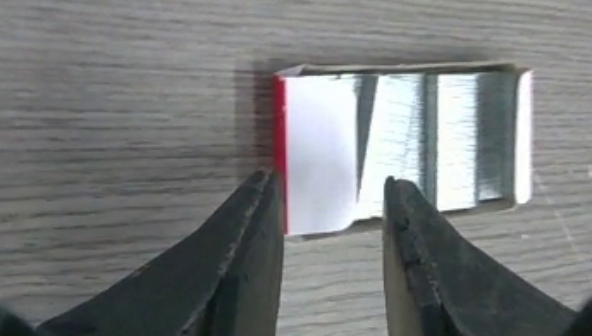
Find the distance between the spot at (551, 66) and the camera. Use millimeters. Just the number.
217
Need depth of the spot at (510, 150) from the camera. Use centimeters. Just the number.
19.9
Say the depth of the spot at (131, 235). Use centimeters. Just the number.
16.7
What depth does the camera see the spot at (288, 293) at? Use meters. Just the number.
0.187
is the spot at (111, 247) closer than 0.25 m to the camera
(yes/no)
yes
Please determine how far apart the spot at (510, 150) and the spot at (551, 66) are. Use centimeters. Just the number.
3.6
